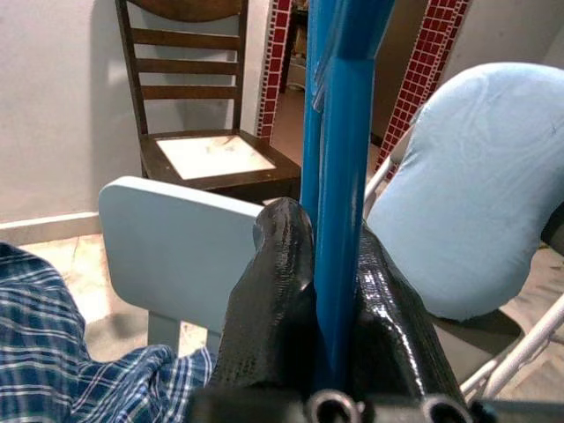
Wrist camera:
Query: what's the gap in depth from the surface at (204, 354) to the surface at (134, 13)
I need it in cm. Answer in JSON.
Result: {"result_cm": 73.1}
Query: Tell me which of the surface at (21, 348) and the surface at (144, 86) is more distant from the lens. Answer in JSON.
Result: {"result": "surface at (144, 86)"}
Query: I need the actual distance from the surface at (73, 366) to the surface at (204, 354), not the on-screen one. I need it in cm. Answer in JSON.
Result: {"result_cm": 9.8}
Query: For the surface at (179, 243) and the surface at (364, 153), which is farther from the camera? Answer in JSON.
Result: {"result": "surface at (179, 243)"}
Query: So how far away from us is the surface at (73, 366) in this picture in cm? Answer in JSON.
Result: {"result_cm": 24.3}
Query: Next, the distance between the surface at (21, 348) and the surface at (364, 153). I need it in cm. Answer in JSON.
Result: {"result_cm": 25.6}
